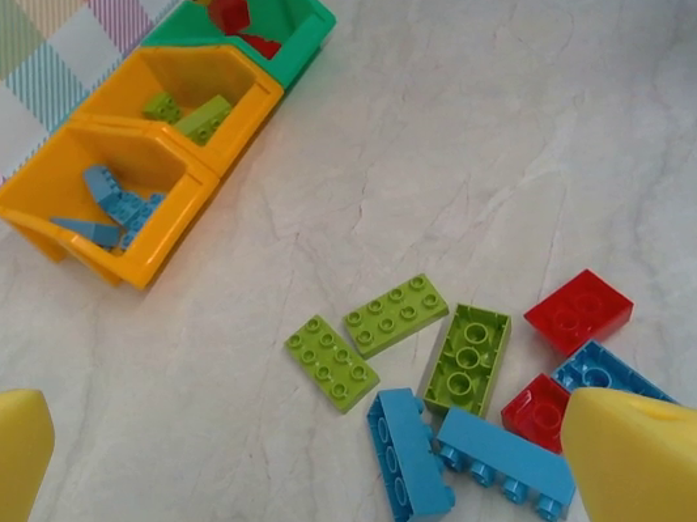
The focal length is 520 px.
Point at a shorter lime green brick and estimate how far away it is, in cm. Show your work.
Position in the image: (317, 348)
Opposite edges: (312, 379), (348, 347)
Apparent span = sqrt((348 - 312)**2 + (379 - 347)**2) = 48 px
Actual span ~ 3.0 cm
Distance = focal length * actual span / apparent span = 520 * 3.0 / 48 = 32.5 cm
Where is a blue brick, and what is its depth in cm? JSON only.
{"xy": [476, 446], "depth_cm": 25.0}
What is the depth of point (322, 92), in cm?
53.5
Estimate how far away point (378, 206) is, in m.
0.411
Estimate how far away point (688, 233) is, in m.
0.313
